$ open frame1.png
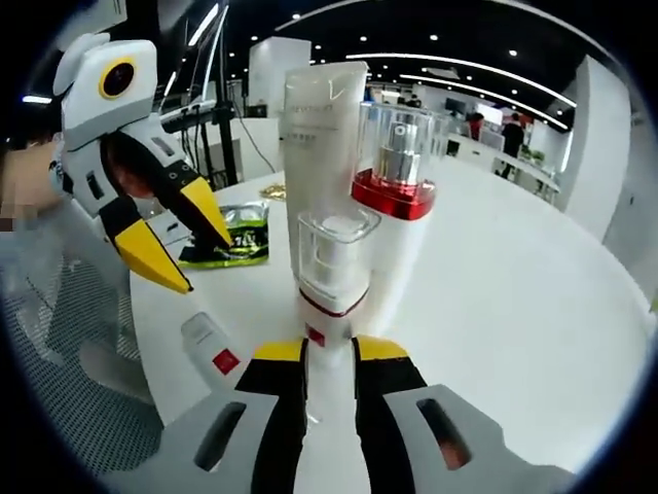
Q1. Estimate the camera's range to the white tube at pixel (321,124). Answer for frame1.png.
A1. About 4.0 inches

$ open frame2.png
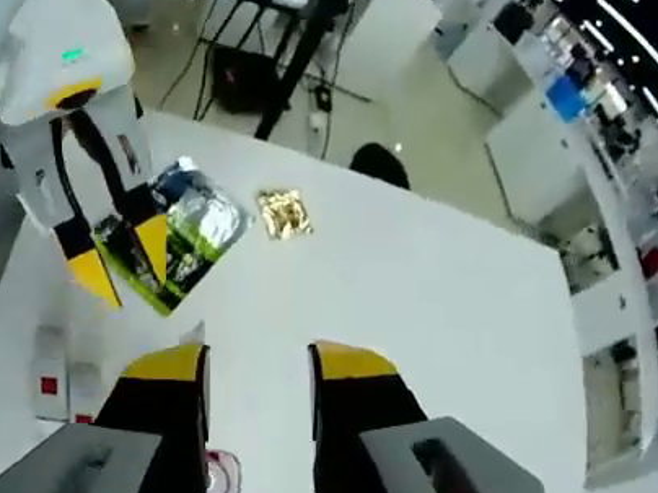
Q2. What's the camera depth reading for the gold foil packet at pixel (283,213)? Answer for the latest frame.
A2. About 16.8 inches

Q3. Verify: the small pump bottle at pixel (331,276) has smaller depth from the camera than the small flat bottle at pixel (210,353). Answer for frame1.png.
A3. Yes

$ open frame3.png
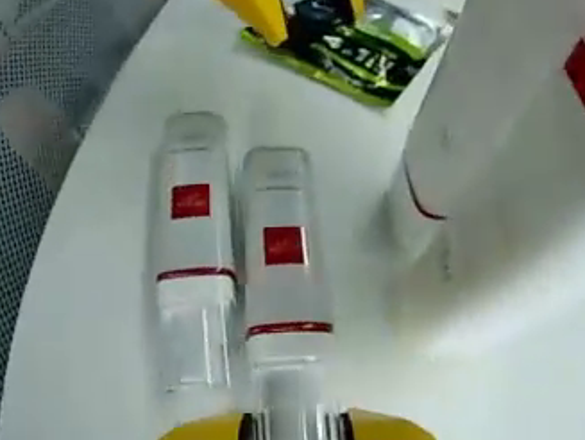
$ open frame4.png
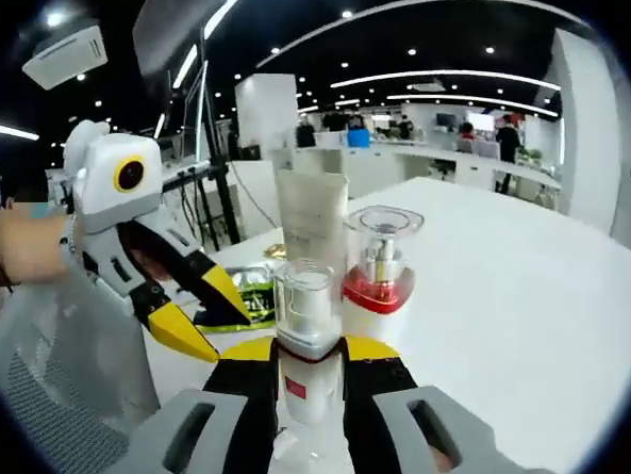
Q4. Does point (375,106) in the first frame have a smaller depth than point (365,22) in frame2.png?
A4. Yes

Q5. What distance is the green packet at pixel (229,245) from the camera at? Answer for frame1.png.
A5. About 4.7 inches

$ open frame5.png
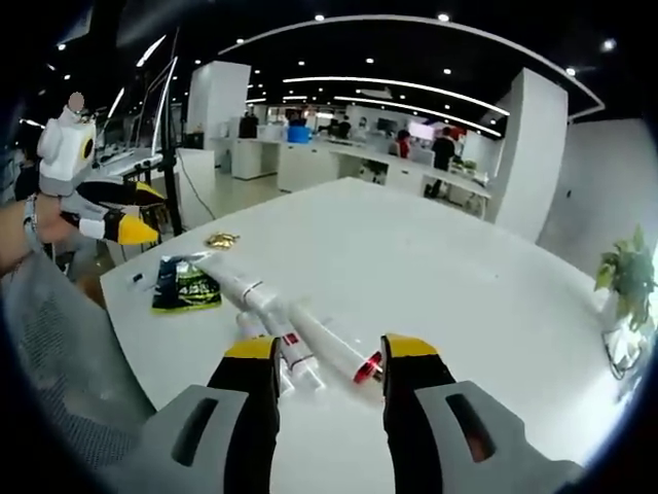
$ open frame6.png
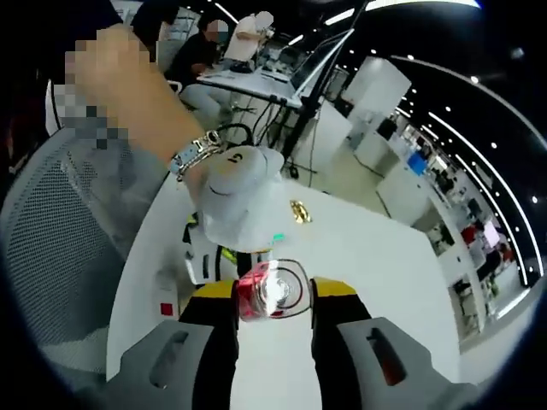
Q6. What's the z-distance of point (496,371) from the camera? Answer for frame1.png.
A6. About 5.0 inches

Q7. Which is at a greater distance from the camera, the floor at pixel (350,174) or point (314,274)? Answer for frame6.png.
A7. The floor at pixel (350,174)

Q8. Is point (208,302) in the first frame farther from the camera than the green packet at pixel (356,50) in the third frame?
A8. No

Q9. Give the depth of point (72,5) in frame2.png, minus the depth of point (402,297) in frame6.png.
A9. -10.7 inches

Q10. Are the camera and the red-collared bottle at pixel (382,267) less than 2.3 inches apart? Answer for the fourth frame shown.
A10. No

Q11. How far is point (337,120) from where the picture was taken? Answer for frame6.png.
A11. About 69.3 inches

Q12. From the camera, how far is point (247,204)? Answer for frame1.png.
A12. About 13.7 inches

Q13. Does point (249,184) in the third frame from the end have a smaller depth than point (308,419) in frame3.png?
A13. No

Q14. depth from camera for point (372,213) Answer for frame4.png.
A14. About 4.8 inches

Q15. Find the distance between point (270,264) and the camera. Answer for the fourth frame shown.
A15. About 15.5 inches

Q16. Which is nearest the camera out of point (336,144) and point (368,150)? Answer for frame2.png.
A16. Point (368,150)

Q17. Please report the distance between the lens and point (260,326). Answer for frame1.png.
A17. About 6.7 inches

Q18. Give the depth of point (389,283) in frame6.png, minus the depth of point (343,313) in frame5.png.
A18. 2.7 inches

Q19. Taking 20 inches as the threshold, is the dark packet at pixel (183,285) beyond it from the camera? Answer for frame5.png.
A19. No

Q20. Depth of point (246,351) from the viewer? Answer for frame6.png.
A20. About 7.0 inches

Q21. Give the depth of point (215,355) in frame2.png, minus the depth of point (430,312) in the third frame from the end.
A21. 2.4 inches

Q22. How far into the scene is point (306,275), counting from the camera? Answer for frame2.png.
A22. About 16.1 inches

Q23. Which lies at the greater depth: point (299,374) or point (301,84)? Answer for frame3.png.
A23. Point (301,84)

